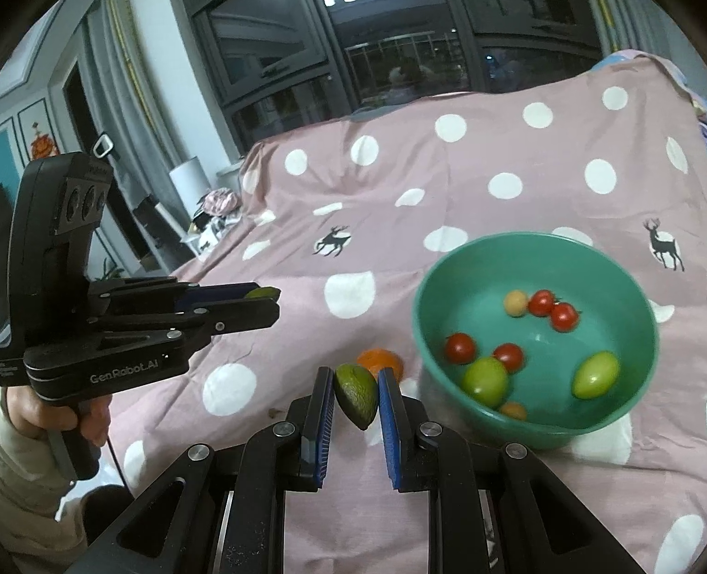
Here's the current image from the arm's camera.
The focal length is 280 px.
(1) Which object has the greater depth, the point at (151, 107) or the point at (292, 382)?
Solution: The point at (151, 107)
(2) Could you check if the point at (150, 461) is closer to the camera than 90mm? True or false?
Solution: False
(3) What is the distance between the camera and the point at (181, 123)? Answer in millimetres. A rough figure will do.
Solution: 1157mm
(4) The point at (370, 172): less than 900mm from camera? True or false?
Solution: True
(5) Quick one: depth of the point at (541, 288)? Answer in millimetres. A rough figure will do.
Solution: 256mm
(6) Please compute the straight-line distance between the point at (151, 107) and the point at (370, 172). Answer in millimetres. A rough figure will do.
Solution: 1387mm
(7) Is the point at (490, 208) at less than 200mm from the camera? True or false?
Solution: False
